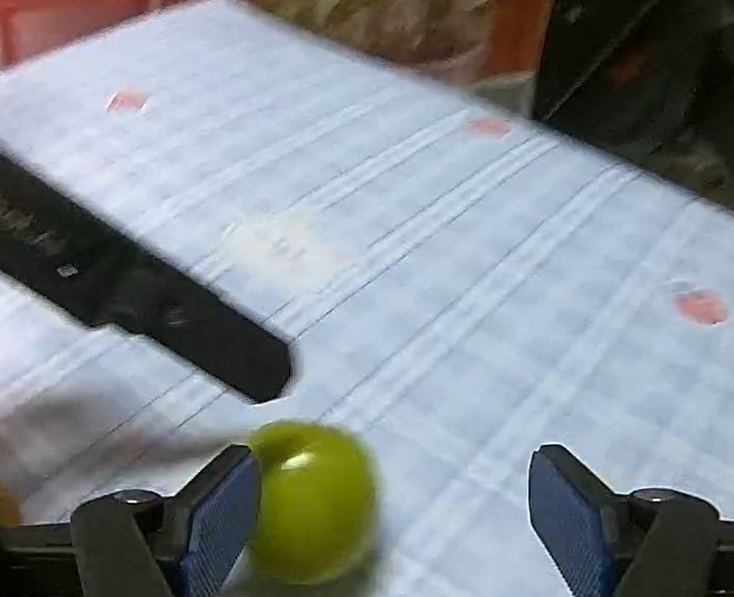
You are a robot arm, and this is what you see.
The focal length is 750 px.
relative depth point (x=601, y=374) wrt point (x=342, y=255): -5.1 centimeters
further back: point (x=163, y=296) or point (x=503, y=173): point (x=503, y=173)
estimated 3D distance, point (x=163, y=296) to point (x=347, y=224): 20.4 centimeters
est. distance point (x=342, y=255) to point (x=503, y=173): 10.7 centimeters
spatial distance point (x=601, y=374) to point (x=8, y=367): 22.2 centimeters
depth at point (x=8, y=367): 26.6 centimeters
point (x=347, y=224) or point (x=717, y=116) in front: point (x=347, y=224)
